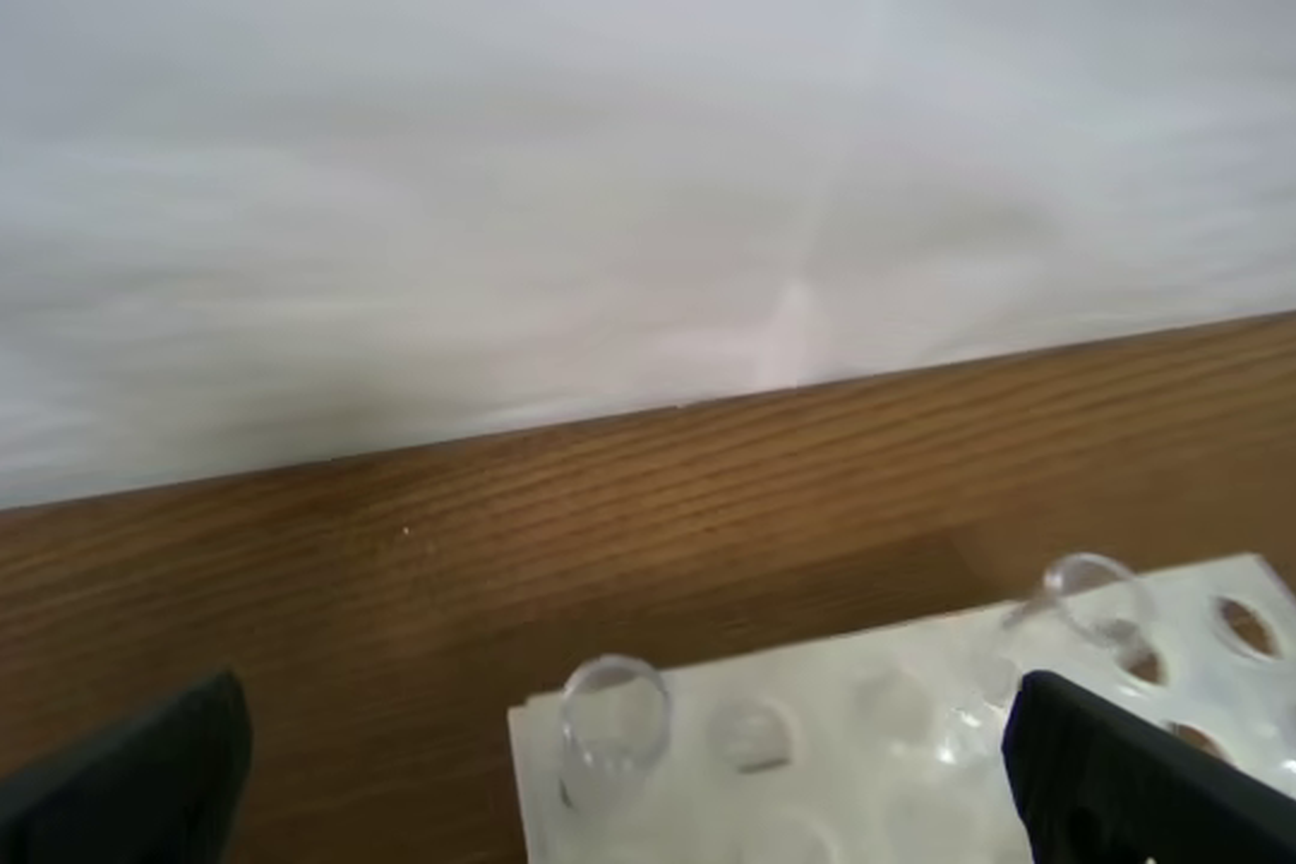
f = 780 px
[request] Quick question, how long is the test tube near (x=615, y=706)?
[1] 30 millimetres
[2] 54 millimetres
[3] 16 millimetres
[4] 99 millimetres
[reply] 1
[request] The test tube near (x=615, y=706): how wide?
[1] 44 millimetres
[2] 21 millimetres
[reply] 2
